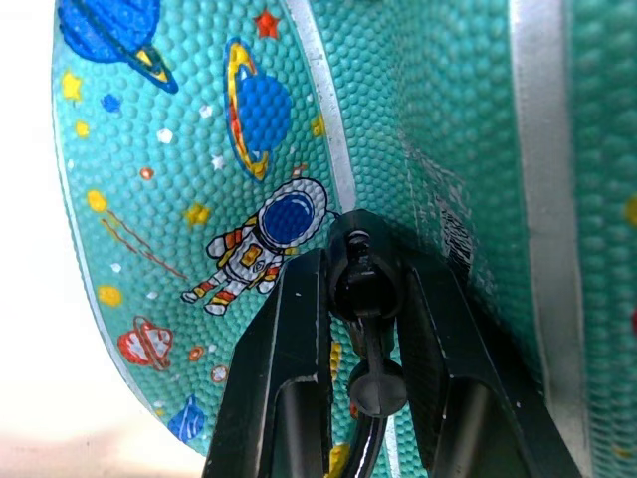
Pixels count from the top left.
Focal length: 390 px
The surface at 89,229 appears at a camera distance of 70 millimetres.
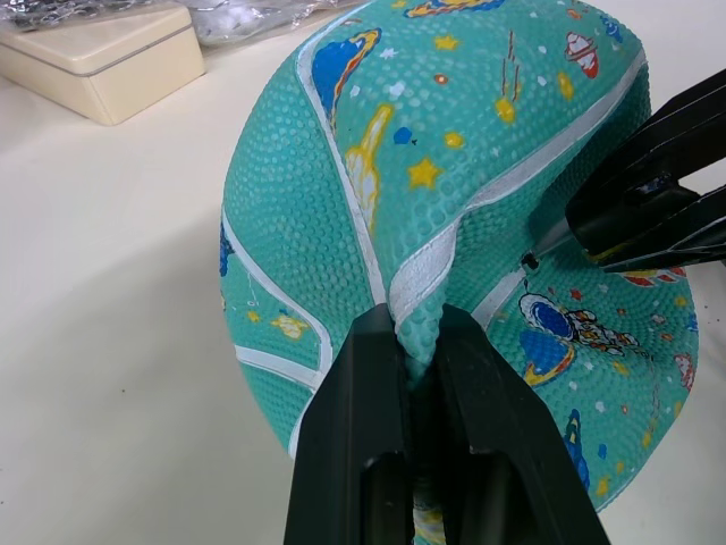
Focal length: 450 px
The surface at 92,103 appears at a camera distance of 335 millimetres.
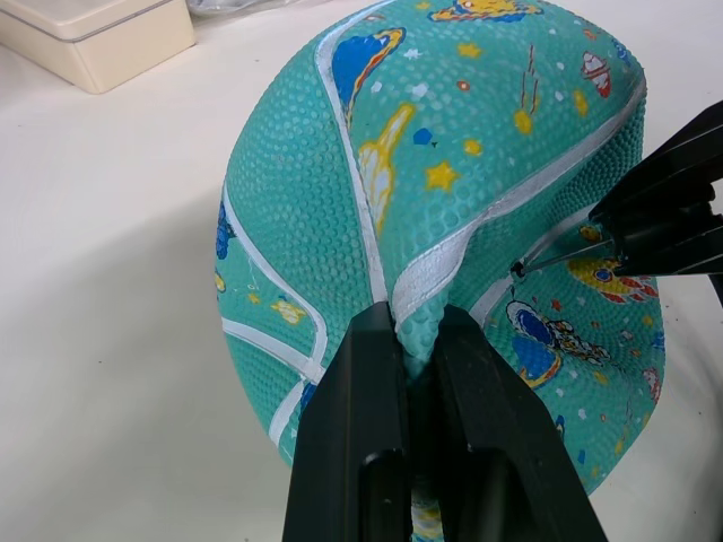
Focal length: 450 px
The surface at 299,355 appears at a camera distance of 118 millimetres.
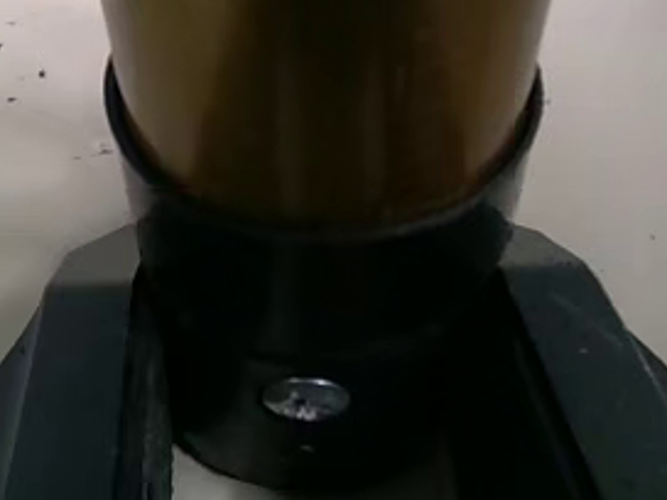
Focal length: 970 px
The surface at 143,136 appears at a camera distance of 64 millimetres.
